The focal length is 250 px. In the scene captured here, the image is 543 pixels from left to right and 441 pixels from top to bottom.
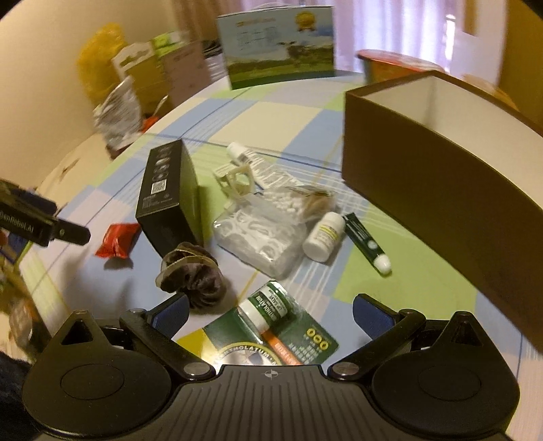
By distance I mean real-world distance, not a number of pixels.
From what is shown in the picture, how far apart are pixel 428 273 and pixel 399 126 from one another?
0.141m

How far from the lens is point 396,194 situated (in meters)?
0.236

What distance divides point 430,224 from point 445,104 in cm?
25.9

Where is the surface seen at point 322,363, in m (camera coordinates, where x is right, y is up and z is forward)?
(0.041, -0.101, 0.178)

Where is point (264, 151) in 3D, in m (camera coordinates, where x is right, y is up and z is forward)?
(-0.008, 0.124, 0.365)

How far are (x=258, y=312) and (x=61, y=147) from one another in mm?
1786

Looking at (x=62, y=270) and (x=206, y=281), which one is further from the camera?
(x=62, y=270)

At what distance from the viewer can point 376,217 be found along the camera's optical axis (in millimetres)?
263

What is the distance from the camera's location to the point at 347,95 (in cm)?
21.2

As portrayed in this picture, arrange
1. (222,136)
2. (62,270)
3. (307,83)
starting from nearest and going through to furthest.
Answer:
(62,270) < (222,136) < (307,83)

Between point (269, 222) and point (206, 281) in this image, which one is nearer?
point (206, 281)

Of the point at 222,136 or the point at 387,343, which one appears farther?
the point at 222,136

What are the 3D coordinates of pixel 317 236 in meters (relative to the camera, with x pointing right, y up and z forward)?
(0.042, -0.002, 0.226)

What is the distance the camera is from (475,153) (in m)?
0.302

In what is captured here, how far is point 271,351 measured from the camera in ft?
0.618

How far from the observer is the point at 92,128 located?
1.301 metres

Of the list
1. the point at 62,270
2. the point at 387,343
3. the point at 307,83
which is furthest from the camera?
the point at 307,83

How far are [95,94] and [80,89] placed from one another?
174 mm

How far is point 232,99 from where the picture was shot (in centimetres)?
51.4

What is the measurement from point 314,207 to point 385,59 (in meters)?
0.412

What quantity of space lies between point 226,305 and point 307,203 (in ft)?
0.389

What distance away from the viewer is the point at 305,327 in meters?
0.198

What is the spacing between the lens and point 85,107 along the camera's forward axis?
3.895 ft
